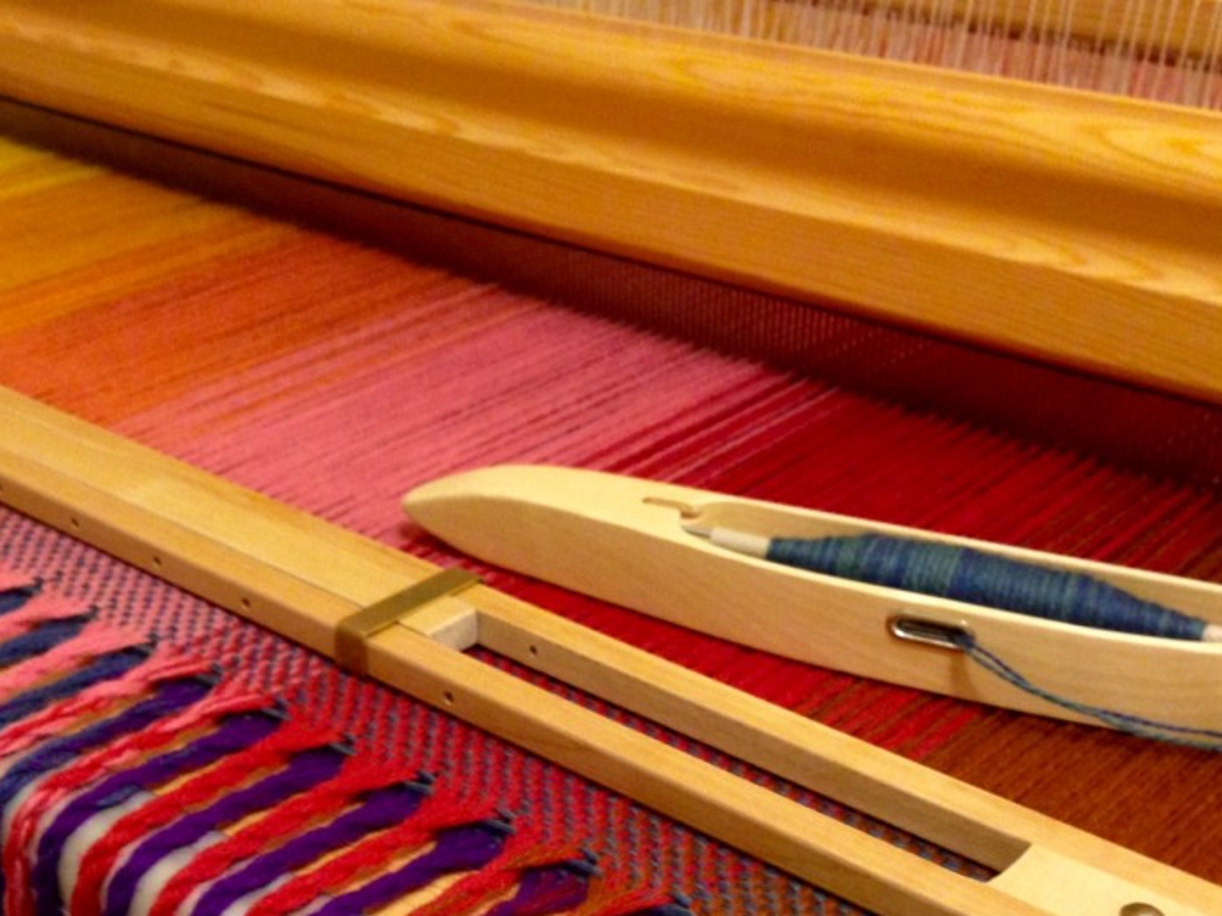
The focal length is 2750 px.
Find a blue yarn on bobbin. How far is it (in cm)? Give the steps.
Location: (985, 582)
Opposite edges: (770, 542), (1207, 624)
Apparent size = sqrt((1207 - 770)**2 + (624 - 542)**2) = 445 px
Real size ~ 10.0 cm
Distance from the camera = focal length * real size / apparent size = 2750 * 10.0 / 445 = 61.8 cm
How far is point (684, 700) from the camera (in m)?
0.593
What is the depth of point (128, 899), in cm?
55.8
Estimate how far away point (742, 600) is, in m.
0.636
